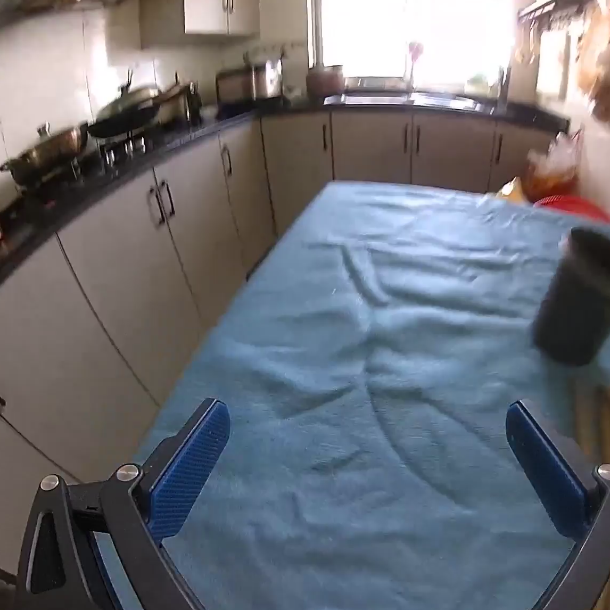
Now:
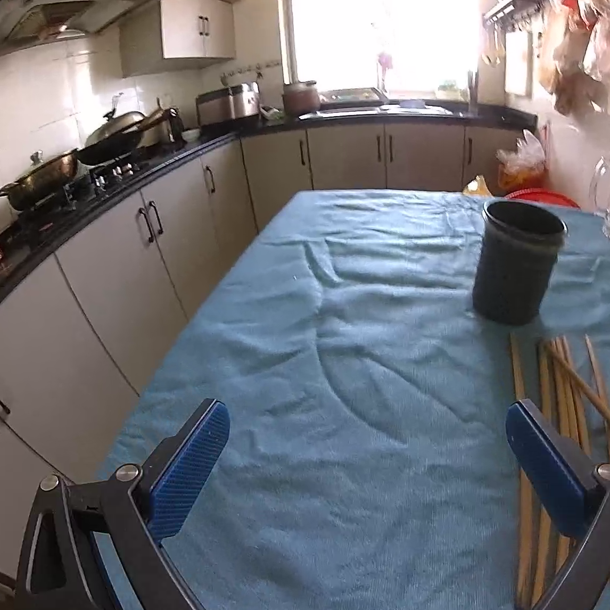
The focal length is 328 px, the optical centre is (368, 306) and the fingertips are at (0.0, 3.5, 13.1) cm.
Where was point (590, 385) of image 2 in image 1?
out of view
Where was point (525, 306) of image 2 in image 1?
[589, 347]
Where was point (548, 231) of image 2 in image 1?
out of view
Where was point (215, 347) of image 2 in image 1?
[244, 377]
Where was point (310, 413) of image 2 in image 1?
[364, 473]
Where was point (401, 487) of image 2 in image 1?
[468, 559]
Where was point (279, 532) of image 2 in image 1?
out of view
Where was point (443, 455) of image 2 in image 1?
[509, 522]
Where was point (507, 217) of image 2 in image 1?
[587, 252]
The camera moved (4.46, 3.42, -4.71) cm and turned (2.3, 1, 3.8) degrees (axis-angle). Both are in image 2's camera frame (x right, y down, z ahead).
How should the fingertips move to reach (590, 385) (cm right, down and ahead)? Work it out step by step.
In image 1: out of view, so can't triangulate
Estimated depth ≈ 23.6 cm
Right of the camera ≈ 19.6 cm
Down from the camera ≈ 7.0 cm
From the fingertips = (right, down, depth) - fingertips = (19.6, 7.0, 23.6) - (0.0, 3.5, 13.1) = (19.6, 3.5, 10.5) cm
Is that point where the fingertips would close? no
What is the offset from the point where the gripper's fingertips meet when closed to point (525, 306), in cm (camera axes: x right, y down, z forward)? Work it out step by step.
In image 1: (589, 347)
Lens distortion: too large to triangulate
Estimated depth ≈ 28.8 cm
Right of the camera ≈ 15.0 cm
Down from the camera ≈ -0.1 cm
From the fingertips = (right, down, depth) - fingertips = (15.0, -0.1, 28.8) - (0.0, 3.5, 13.1) = (15.0, -3.6, 15.7) cm
Is that point where the fingertips would close? no
